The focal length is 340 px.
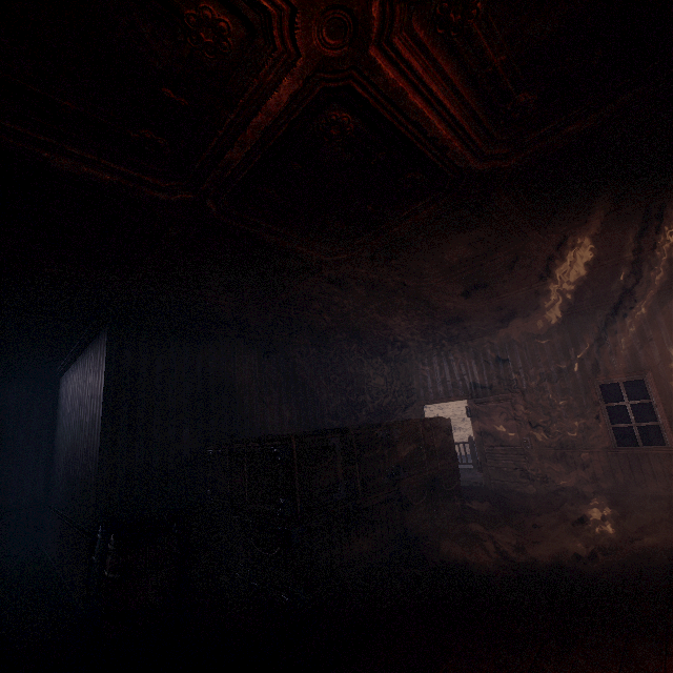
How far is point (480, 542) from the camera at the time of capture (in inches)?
197

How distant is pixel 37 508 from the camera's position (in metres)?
7.55

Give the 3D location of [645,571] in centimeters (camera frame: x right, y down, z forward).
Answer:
(338, 257, 368)

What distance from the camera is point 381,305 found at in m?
6.26

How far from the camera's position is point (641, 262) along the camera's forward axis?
18.2 ft

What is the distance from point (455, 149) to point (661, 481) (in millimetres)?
7540

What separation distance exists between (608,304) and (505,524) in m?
5.05

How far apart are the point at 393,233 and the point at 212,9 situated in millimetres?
2591

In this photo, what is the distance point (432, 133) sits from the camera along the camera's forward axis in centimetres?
255

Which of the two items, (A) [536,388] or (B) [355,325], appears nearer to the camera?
(B) [355,325]

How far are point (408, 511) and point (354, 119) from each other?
17.6 feet

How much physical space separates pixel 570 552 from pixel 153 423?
239 inches

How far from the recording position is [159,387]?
211 inches

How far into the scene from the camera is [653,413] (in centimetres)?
1744

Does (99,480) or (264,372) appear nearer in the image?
(99,480)

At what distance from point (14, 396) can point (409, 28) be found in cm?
1031

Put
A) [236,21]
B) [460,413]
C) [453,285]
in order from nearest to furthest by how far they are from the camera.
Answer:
1. [236,21]
2. [453,285]
3. [460,413]

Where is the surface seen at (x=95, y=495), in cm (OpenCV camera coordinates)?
(-324, 214, 452)

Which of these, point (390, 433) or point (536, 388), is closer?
point (390, 433)

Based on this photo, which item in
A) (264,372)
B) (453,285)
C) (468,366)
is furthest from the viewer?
(468,366)

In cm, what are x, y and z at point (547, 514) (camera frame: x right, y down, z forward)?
(369, 312, 589)

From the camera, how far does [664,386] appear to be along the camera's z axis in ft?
21.1

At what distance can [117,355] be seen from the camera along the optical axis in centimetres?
507
